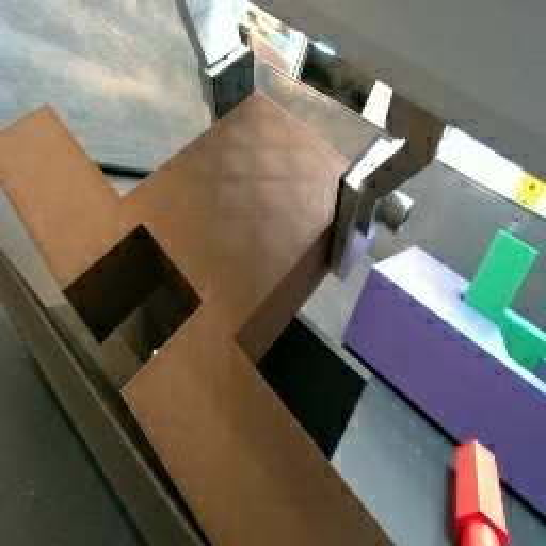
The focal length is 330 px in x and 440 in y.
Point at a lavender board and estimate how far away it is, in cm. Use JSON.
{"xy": [410, 320], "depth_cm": 23.2}
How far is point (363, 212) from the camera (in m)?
0.114
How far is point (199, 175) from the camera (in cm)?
12.8
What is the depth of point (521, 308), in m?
0.445
